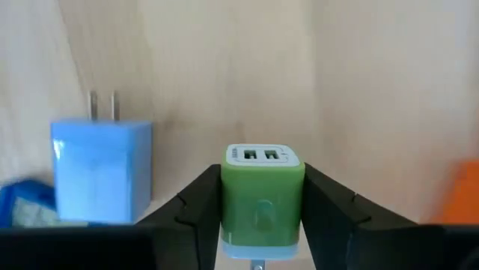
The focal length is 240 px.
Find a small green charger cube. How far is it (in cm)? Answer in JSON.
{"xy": [261, 196], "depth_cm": 8.7}
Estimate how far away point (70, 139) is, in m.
0.13
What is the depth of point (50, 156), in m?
0.16
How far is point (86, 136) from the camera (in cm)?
12.9
